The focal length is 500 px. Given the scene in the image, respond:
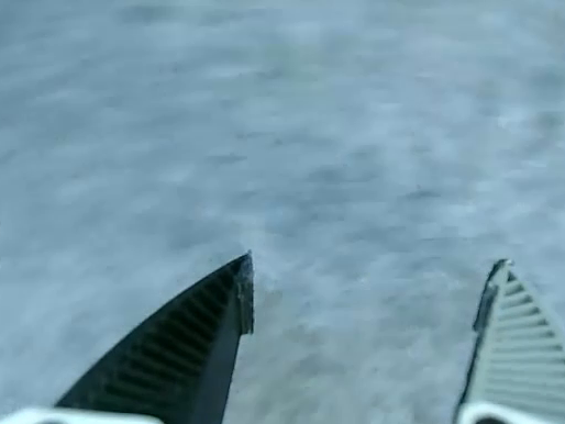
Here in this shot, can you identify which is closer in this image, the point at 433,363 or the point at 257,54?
the point at 257,54

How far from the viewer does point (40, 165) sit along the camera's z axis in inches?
4.79

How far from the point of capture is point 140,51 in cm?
11.1

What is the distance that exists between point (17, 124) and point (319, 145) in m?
0.072

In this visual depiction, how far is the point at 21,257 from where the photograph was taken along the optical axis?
131 mm

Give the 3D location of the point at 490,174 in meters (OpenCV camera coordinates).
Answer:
(0.050, -0.009, 0.120)

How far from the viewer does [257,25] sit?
10.8 centimetres

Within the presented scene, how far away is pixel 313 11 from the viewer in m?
0.107

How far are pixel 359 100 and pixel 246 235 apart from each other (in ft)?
0.144

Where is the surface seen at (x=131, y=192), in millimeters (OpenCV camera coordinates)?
(-38, -5, 124)

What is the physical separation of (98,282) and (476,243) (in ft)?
0.326

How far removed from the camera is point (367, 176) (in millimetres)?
121

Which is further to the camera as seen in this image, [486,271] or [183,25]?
[486,271]

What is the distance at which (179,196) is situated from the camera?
0.124 meters

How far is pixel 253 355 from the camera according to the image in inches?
5.55

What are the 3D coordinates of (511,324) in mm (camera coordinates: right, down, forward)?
(45, 22, 99)

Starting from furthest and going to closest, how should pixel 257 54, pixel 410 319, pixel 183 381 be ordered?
1. pixel 410 319
2. pixel 257 54
3. pixel 183 381

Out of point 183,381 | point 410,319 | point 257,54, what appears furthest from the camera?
point 410,319

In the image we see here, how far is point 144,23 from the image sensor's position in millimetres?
109

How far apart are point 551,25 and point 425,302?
0.073m

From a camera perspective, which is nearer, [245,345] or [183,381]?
[183,381]

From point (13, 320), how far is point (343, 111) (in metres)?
0.106
